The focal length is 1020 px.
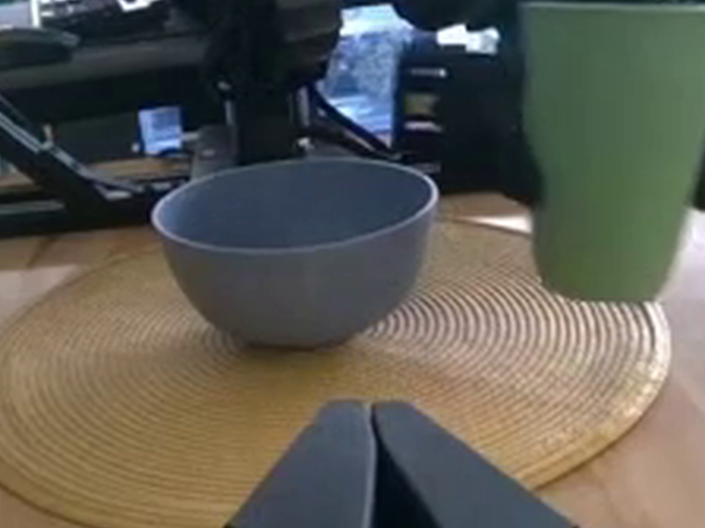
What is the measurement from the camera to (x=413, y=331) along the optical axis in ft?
1.769

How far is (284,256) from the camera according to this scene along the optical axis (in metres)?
0.458

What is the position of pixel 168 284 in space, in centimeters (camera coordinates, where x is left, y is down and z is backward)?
(11.4, 1.2, -62.1)

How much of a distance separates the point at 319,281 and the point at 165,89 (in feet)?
1.955

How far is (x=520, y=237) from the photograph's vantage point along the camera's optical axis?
2.168 ft

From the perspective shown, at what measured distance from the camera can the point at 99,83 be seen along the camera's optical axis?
0.997m

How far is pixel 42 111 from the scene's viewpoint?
99.4 centimetres

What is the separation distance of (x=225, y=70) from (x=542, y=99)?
345 millimetres

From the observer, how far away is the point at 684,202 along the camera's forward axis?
42.5 cm

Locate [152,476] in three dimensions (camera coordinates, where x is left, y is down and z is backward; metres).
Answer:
(0.084, 0.089, -0.424)

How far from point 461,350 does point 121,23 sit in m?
0.729

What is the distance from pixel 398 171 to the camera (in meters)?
0.563

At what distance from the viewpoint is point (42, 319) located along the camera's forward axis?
58.6 cm

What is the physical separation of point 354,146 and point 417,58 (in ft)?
0.915

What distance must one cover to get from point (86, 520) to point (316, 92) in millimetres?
439

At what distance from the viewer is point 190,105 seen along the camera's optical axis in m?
1.015

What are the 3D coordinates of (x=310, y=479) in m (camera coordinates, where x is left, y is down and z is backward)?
(0.004, 0.018, -0.085)

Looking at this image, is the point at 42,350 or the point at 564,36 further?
the point at 42,350

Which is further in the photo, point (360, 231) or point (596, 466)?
point (360, 231)

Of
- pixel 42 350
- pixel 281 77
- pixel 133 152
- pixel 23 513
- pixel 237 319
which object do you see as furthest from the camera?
pixel 133 152

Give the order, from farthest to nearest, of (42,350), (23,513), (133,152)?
1. (133,152)
2. (42,350)
3. (23,513)

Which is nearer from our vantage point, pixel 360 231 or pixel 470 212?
pixel 360 231

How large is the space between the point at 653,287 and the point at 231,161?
0.402 meters
